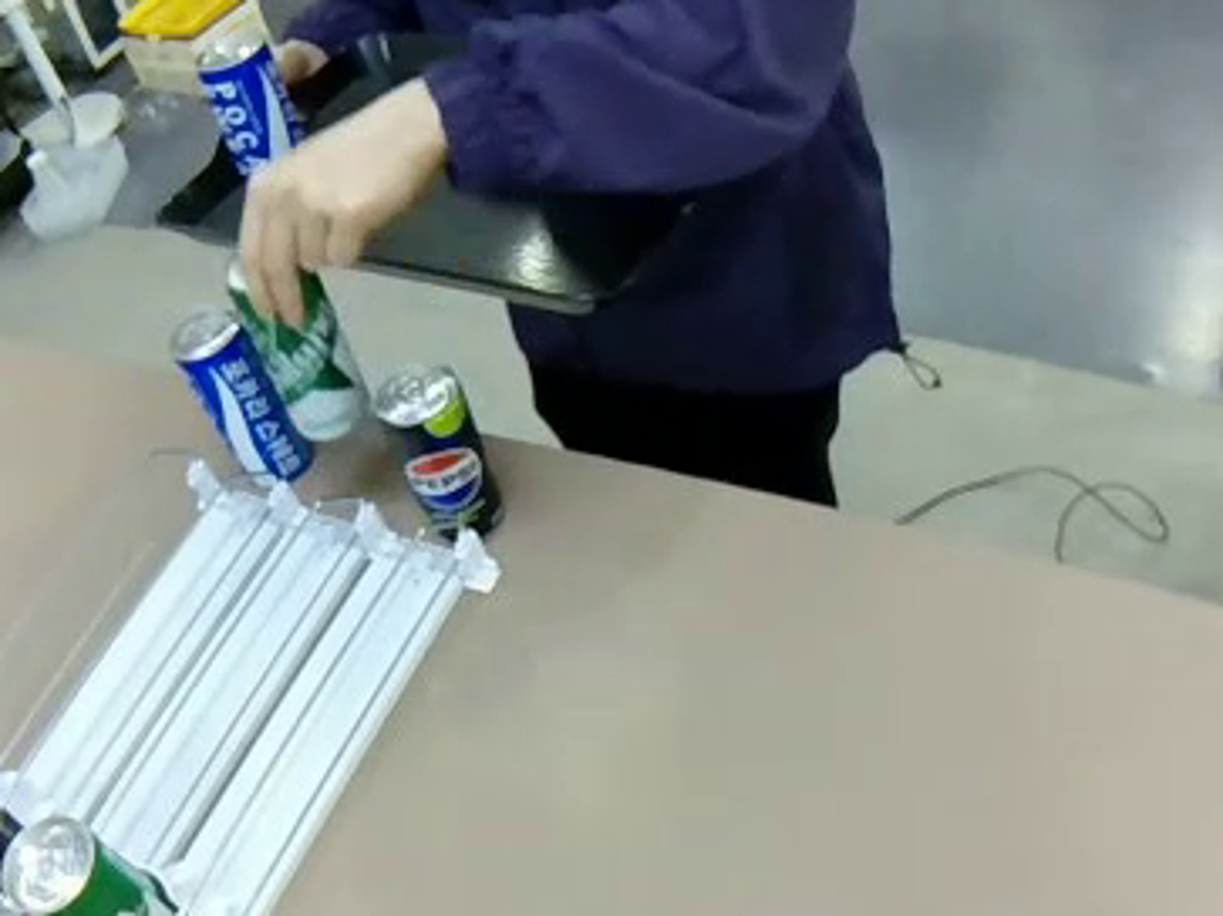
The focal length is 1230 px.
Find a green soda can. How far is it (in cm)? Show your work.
Location: (308, 358)
Endpoints: (264, 360), (339, 322)
Apparent size = √((339 − 264)² + (360 − 322)²) = 84 px
Physical size ≈ 5.2 cm
Depth = focal length × physical size / apparent size = 1230 × 5.2 / 84 = 76.1 cm
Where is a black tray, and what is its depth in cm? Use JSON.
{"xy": [560, 257], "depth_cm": 71.3}
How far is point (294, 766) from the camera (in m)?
0.699
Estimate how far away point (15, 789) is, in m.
0.722
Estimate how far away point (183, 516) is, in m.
0.847
